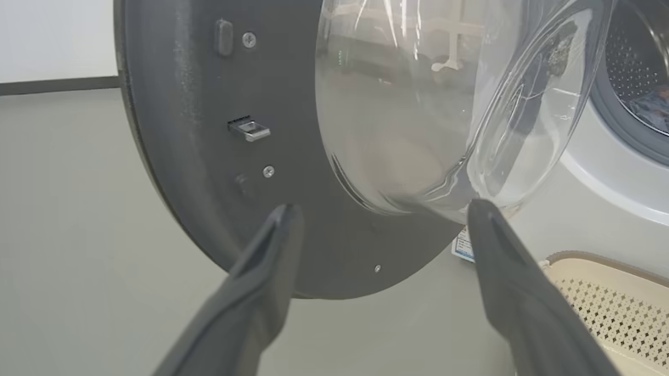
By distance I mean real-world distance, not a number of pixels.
Prompt: Now find how far the point at column 425, row 354 is from the point at column 289, row 182.
Response: Around 464 mm.

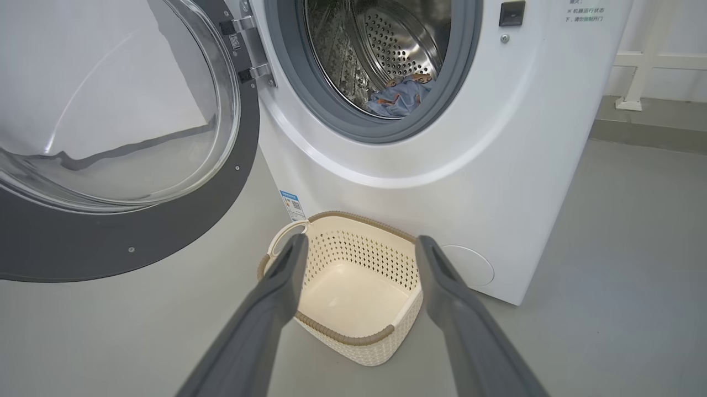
Prompt: Now find how far the point at column 421, row 343 is from the point at column 485, row 73.
Response: Around 411 mm.

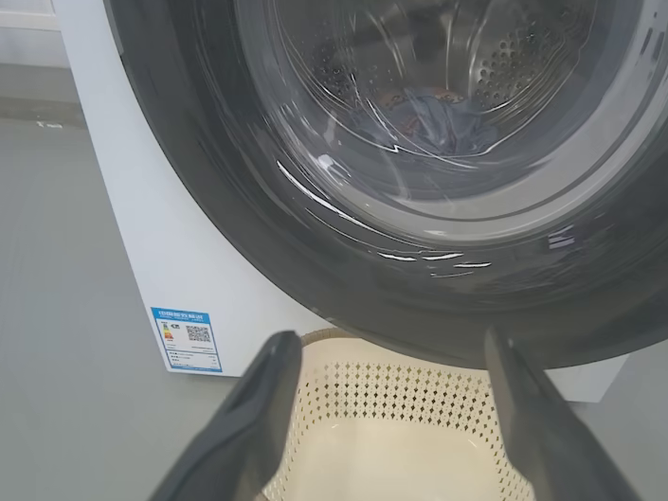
Prompt: Now find how far the point at column 108, row 383 is from the point at column 341, row 451.
Response: Around 314 mm.

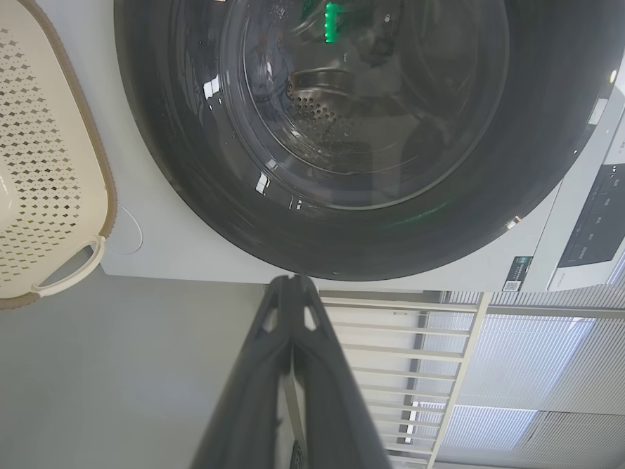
Prompt: Now find how far the point at column 278, row 138 is from the point at column 242, row 3.
Response: Around 152 mm.

